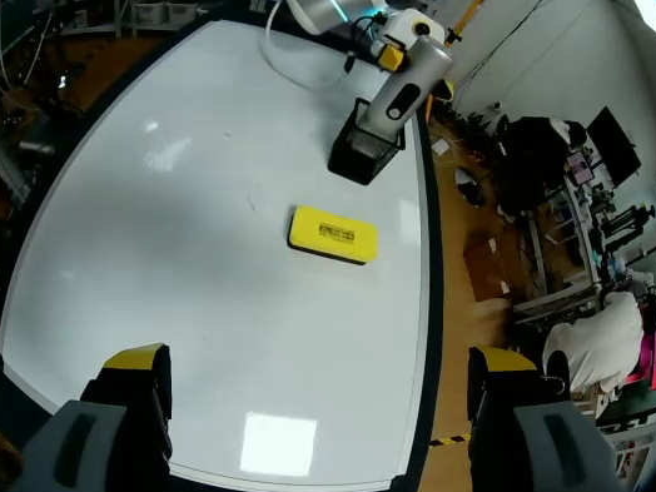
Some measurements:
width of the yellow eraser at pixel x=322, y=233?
Close to 5.3 centimeters.
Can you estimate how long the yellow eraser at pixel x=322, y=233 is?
I'd put the yellow eraser at pixel x=322, y=233 at 10.9 centimeters.
